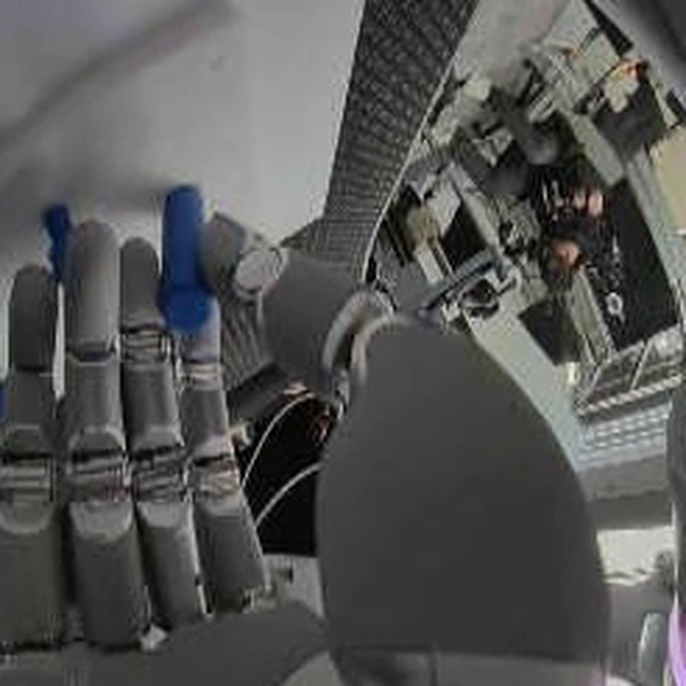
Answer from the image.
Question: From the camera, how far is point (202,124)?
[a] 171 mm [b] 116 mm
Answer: [b]

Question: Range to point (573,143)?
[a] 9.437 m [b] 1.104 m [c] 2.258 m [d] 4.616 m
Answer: [c]

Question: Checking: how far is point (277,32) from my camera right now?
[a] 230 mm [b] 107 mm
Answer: [b]

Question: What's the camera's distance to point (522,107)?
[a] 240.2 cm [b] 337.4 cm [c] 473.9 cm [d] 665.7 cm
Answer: [a]

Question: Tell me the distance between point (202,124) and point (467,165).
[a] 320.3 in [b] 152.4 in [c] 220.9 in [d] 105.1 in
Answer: [d]

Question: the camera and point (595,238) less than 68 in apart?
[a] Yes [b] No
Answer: [b]

